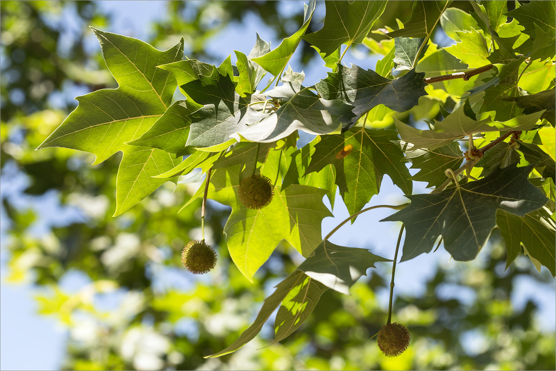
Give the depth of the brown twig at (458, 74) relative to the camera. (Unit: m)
Roughly 0.456 meters.
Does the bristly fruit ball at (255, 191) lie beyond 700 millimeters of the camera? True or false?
false
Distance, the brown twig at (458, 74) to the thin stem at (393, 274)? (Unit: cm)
My estimate is 17.1 centimeters.
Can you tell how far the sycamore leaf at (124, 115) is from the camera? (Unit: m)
Looks like 0.460 meters.
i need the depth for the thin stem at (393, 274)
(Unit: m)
I'd say 0.437 meters.
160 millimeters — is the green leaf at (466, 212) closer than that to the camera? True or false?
false
